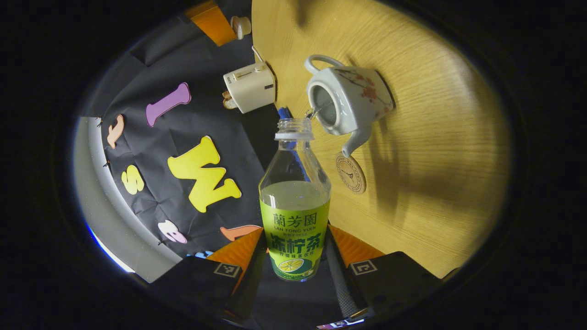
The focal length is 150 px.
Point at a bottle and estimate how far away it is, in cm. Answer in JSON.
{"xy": [294, 186], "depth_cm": 10.2}
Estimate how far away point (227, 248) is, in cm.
9.2
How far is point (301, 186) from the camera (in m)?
0.102
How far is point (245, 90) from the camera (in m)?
0.361
